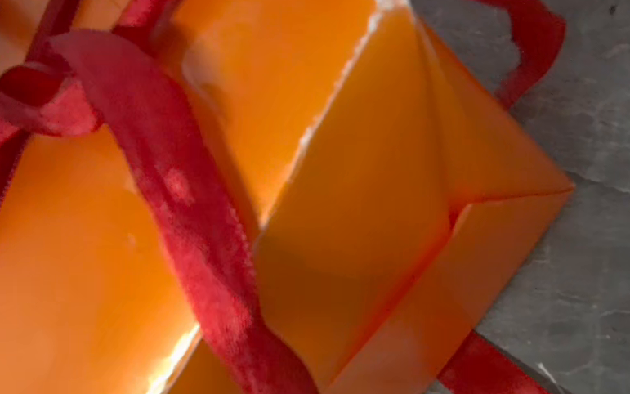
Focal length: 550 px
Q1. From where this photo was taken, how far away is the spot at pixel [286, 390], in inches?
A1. It's about 4 inches away.

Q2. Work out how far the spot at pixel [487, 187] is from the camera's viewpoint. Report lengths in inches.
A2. The depth is 5 inches.

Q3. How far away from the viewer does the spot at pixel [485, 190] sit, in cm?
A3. It's about 12 centimeters away.

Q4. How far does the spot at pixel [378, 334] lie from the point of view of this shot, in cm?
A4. Roughly 13 centimeters.

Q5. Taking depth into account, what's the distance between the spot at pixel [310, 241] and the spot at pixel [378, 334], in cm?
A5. approx 4 centimeters

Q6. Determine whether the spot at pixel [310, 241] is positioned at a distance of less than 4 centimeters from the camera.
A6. No.

